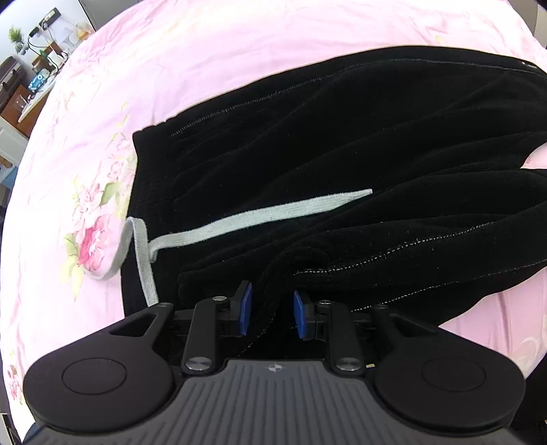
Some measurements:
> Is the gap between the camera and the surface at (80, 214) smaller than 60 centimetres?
Yes.
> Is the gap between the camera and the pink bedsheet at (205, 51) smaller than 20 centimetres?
No.
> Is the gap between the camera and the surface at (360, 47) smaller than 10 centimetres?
No.
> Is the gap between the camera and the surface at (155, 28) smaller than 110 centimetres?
Yes.
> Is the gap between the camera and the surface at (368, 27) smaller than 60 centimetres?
Yes.
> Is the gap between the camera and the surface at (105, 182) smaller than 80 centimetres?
Yes.
